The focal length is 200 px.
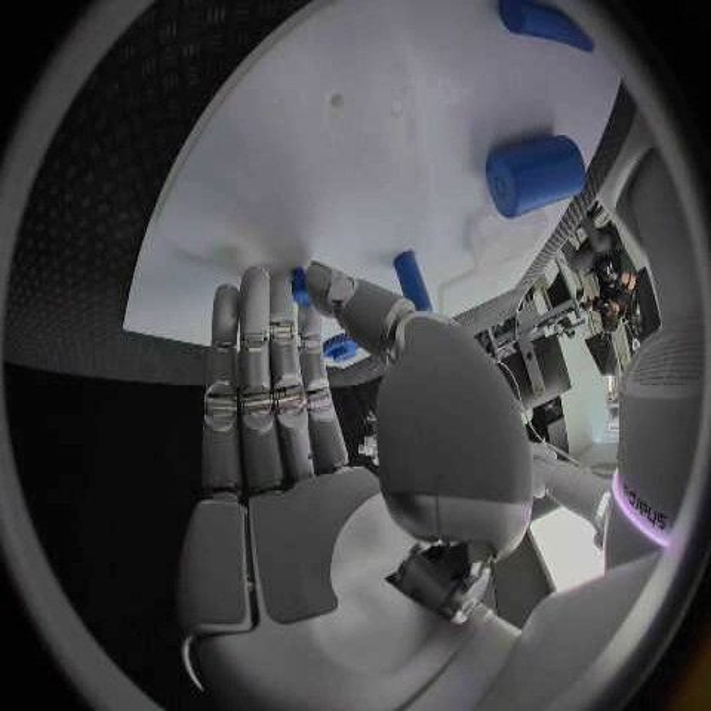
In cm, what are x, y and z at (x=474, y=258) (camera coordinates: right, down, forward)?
(12.9, -8.0, 17.4)

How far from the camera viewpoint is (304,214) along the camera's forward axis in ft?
0.29

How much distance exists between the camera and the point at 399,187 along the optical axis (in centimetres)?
8.8

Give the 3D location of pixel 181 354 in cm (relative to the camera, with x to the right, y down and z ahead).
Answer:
(-18.5, 0.0, 17.3)

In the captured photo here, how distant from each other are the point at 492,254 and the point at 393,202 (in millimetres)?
146

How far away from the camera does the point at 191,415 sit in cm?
26.3

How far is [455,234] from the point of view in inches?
5.34

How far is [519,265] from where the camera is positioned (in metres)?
0.21

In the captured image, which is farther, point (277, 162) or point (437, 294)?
point (437, 294)

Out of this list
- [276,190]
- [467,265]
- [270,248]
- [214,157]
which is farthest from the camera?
[467,265]

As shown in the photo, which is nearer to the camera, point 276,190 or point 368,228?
point 276,190

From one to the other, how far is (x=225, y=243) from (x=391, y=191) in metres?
0.09

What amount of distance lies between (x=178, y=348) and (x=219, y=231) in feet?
0.48

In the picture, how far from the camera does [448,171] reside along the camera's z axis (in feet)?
0.28

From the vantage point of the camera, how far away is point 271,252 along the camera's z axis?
10.2 centimetres

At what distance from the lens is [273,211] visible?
0.262 feet

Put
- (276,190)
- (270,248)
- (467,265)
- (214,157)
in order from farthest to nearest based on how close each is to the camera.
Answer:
1. (467,265)
2. (270,248)
3. (276,190)
4. (214,157)

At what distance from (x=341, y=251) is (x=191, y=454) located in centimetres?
33.8

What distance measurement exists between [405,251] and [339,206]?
65 millimetres

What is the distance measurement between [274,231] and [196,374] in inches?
9.43

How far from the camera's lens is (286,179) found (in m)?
0.07

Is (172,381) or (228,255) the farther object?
(172,381)

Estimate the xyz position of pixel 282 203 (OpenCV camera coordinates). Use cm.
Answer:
(-3.1, -5.5, 7.8)
